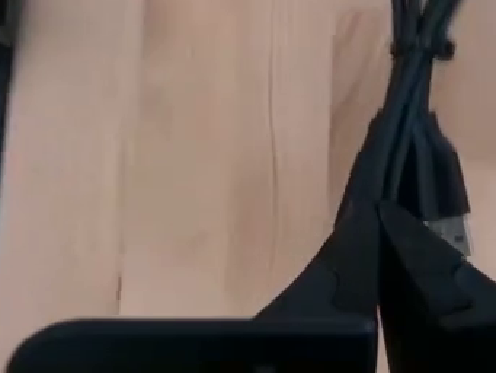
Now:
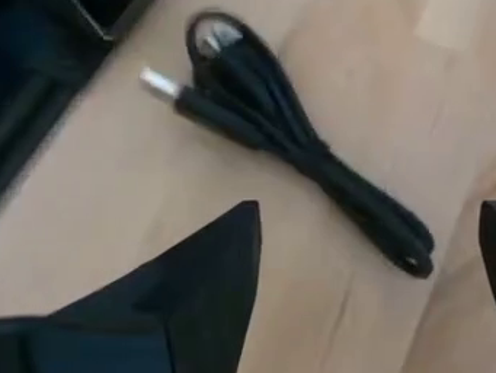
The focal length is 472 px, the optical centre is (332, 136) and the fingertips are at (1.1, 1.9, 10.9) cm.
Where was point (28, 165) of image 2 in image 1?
[3, 153]
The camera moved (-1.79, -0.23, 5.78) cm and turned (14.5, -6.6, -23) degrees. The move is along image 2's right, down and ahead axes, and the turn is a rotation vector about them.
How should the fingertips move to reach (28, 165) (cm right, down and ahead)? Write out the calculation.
Same point in image 1: (3, 153)
Lens distortion: small
With the camera's turn undone = (3, 153) rotated by (-14.5, 6.6, 23) degrees = (70, 153)
Disparity in x = 70 - 28 = 42 px
Pixels from centre = 70 - 332 = -262 px
Depth = (focal length * move right - pixels from centre * move ahead) / disparity = (472 * (-1.79) - (-262) * 5.78) / 42 = (-844.88 - (-1514.36)) / 42 = 669.48 / 42 = 15.9 cm
Right of the camera = (x - centre x) * depth / focal length = (28 - 332) * 15.9 / 472 = -10.2 cm
Down from the camera = (y - centre y) * depth / focal length = (165 - 136) * 15.9 / 472 = 1.0 cm
From the fingertips = (right, down, depth) - fingertips = (-10.2, 1.0, 15.9) - (1.1, 1.9, 10.9) = (-11.3, -0.9, 5.0) cm
Between the fingers? no
